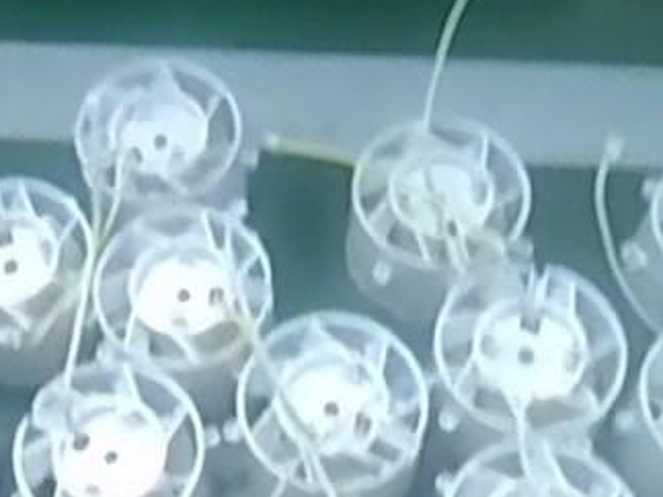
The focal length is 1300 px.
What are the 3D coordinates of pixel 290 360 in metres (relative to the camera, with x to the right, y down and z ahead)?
(-0.011, 0.030, 0.348)

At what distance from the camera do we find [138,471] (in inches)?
13.36

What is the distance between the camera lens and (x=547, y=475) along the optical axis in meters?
0.333

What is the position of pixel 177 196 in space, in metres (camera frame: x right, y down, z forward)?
(-0.045, -0.015, 0.373)

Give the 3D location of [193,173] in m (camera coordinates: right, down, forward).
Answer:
(-0.040, -0.022, 0.377)

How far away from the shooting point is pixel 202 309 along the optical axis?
365mm

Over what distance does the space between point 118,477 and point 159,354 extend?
1.46 inches

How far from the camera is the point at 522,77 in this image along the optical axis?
1.471 ft

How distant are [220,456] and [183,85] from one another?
11.3 centimetres

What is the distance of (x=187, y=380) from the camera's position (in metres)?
0.348

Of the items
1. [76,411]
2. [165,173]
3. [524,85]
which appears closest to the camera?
[76,411]

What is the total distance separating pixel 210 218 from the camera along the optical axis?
368 mm

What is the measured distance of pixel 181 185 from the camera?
374mm

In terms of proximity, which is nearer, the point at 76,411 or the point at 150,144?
the point at 76,411

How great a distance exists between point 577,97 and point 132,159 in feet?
0.515

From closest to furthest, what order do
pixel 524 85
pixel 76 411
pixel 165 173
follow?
pixel 76 411 → pixel 165 173 → pixel 524 85

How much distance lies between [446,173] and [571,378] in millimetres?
69

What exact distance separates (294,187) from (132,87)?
0.057 metres

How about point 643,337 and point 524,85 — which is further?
point 524,85

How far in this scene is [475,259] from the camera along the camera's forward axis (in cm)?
36.6

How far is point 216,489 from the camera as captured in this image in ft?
1.184

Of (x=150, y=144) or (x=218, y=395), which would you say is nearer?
(x=218, y=395)

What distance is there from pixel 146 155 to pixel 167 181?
0.012 meters
